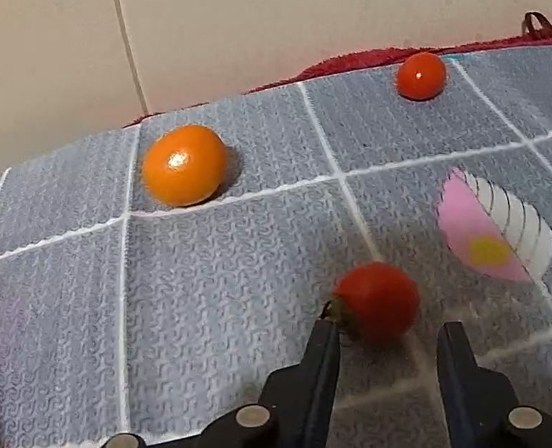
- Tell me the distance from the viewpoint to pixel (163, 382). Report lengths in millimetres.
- 146 mm.
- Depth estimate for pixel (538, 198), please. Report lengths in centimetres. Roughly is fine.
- 18 cm.
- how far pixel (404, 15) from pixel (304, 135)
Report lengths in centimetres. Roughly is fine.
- 14 cm.
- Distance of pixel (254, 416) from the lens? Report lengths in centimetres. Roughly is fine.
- 8 cm.
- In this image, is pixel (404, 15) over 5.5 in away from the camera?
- Yes.
